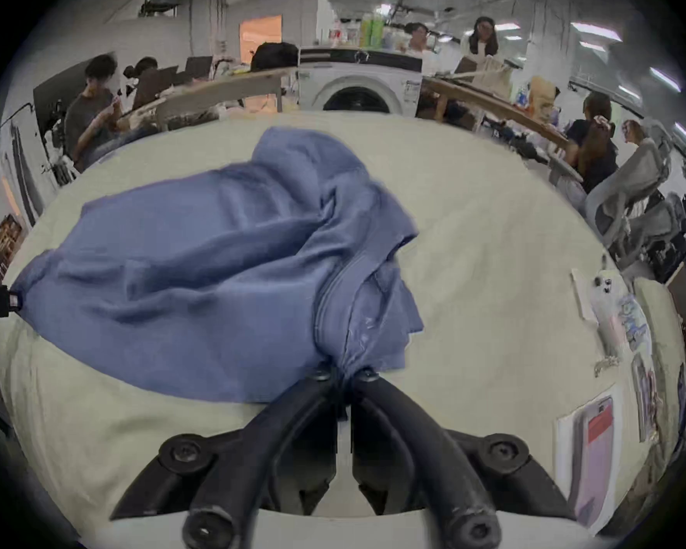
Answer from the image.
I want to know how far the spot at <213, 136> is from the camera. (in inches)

18.1

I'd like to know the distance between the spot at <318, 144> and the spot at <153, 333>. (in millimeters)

227

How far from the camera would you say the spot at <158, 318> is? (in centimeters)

12.5

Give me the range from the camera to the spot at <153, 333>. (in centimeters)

11.9

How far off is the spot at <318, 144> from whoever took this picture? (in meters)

0.201

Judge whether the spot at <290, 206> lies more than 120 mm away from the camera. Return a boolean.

True

